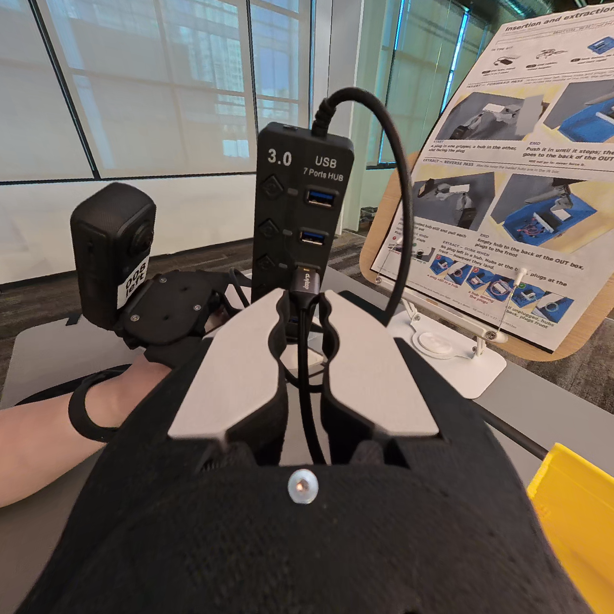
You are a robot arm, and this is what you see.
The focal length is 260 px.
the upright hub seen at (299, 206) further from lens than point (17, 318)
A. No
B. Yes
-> A
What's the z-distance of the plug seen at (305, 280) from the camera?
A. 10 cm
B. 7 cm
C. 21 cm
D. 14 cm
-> D
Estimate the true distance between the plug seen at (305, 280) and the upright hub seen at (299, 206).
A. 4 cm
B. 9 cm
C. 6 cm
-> A
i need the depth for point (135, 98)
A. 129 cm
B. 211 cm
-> B
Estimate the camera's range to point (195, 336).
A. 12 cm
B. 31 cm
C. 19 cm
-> C
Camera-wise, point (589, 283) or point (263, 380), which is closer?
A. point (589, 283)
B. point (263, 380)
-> B
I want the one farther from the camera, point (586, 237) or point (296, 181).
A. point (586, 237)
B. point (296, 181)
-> A
